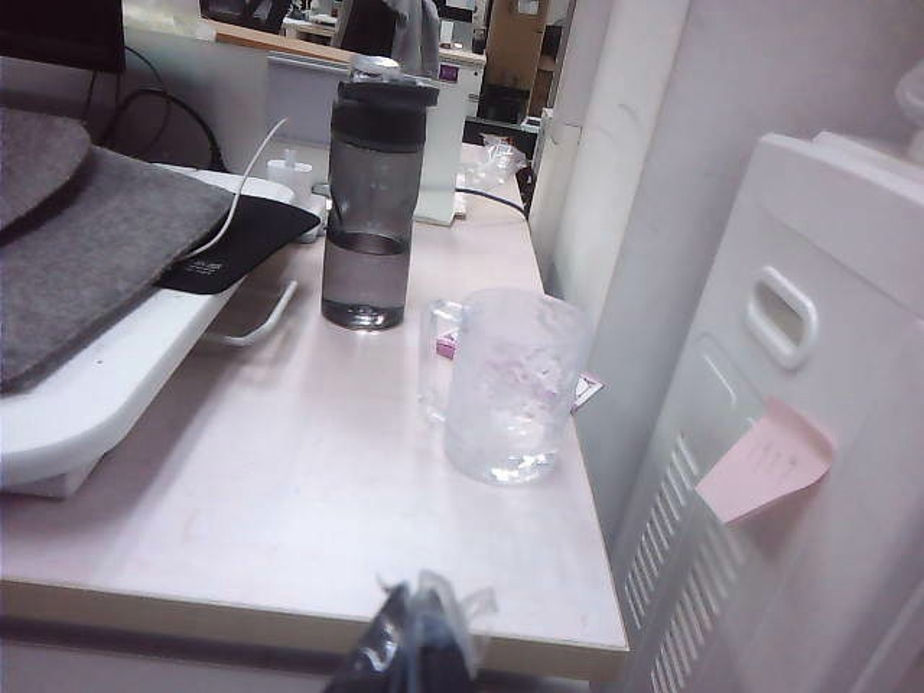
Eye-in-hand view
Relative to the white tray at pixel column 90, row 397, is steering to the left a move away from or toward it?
toward
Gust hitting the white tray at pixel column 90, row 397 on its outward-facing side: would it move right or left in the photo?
right
